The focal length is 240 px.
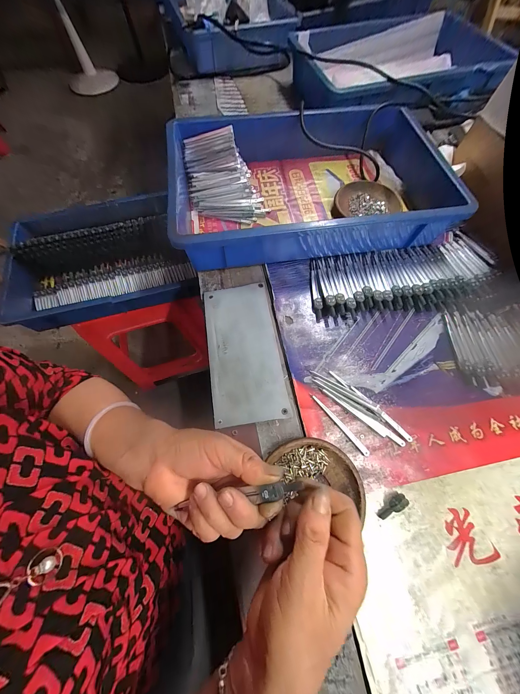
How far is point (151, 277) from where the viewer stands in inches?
22.26

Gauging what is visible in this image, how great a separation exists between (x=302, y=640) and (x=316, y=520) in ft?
0.19

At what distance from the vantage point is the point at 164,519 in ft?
0.95

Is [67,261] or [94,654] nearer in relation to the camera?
[94,654]

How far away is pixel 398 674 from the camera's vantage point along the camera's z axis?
21.2 cm

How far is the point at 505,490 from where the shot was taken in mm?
268

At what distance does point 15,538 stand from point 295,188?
1.876ft

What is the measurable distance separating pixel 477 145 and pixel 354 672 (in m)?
0.71

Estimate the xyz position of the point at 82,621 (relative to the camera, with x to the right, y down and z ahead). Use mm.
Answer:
(-126, 195, 169)

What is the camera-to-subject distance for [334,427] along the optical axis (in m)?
0.29

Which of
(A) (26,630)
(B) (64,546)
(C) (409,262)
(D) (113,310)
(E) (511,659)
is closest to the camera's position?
(A) (26,630)

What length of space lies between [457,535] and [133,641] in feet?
1.12

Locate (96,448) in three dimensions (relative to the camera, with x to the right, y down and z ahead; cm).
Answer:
(-16.4, 10.1, 23.8)

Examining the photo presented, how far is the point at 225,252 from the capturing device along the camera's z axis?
0.33 m

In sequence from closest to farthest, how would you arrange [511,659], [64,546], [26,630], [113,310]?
1. [26,630]
2. [64,546]
3. [511,659]
4. [113,310]

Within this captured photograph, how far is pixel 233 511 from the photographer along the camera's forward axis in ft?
0.58

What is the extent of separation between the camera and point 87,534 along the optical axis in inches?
8.10

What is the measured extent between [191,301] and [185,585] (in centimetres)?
51.9

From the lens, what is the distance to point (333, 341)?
0.34 metres

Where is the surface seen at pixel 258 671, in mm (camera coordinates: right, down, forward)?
(-1, 198, 145)

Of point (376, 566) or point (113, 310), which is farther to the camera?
point (113, 310)

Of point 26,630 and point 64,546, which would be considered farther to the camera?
point 64,546

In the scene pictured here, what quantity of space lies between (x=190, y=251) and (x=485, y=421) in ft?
1.44
